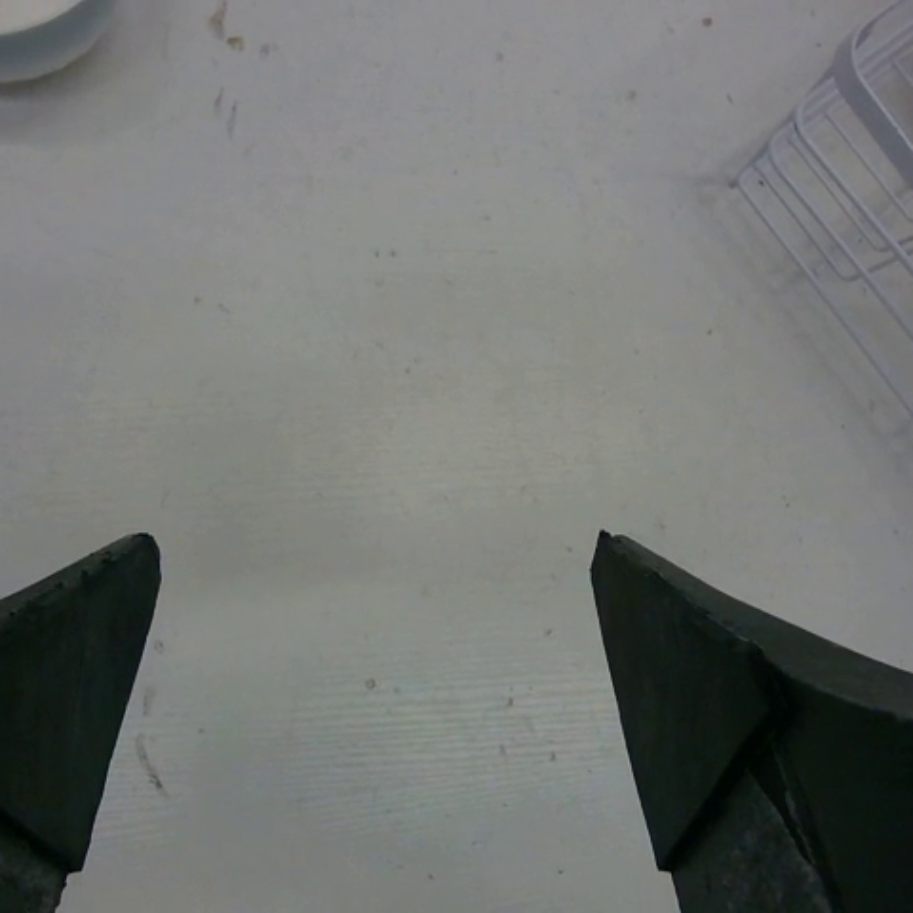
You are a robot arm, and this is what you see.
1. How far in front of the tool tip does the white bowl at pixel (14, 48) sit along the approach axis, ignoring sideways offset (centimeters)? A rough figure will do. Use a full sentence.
Moving straight along its axis, the tool tip reaches the level of the white bowl at pixel (14, 48) after 23 centimeters.
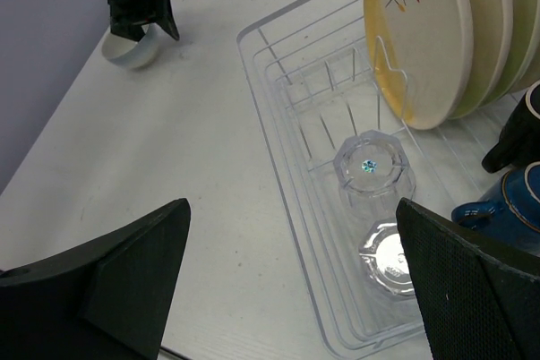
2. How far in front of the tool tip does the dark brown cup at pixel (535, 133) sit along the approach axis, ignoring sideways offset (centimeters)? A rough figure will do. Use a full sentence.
Moving straight along its axis, the tool tip reaches the level of the dark brown cup at pixel (535, 133) after 12 centimeters.
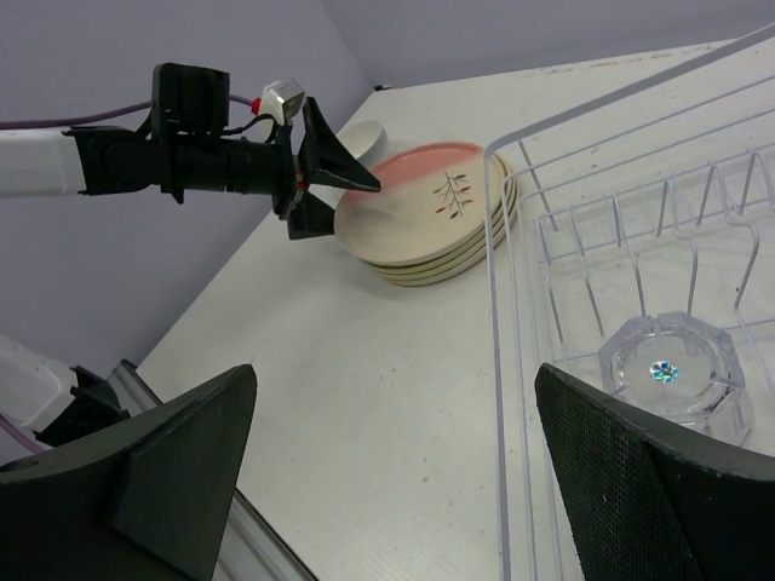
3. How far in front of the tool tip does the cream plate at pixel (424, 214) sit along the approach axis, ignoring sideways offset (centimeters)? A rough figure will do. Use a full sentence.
Moving straight along its axis, the tool tip reaches the level of the cream plate at pixel (424, 214) after 36 centimeters.
